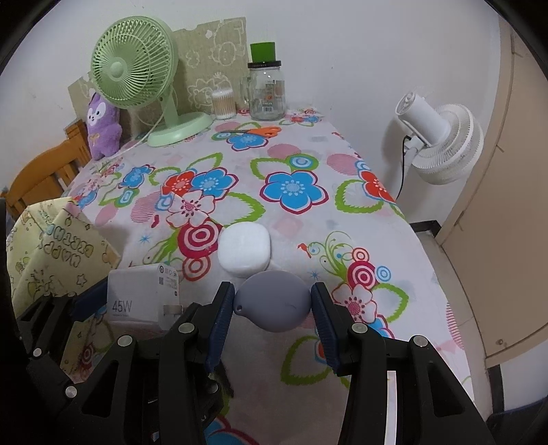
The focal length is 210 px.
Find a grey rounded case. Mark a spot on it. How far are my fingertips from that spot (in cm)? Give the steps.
Where the fingertips would meet: pixel (273, 292), depth ~ 12.9 cm
Grey rounded case: pixel (274, 301), depth ~ 11.3 cm
Forward = object depth - fingertip depth = 11.3 - 12.9 = -1.6 cm
Right of the fingertips ~ 0.0 cm
Down from the fingertips ~ 0.1 cm
Straight-line distance = sqrt(forward**2 + right**2 + down**2) = sqrt((-1.6)**2 + 0.0**2 + 0.1**2) = 1.6 cm
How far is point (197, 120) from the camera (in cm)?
42.3
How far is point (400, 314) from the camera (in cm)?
14.4
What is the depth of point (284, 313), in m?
0.110
